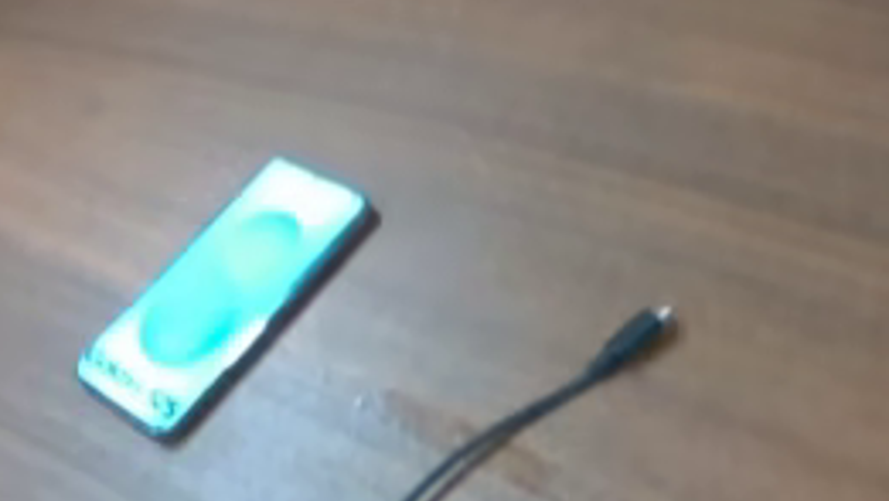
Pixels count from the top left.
I'd like the distance from the camera to the phone at 199,322. I need it in centimetres. Round it. Reply in plain English.

From the lens, the phone at 199,322 is about 50 centimetres away.

how long the phone at 199,322 is? I need it in centimetres. Round it. Reply in plain English.

The span of the phone at 199,322 along its longest direction is 14 centimetres.

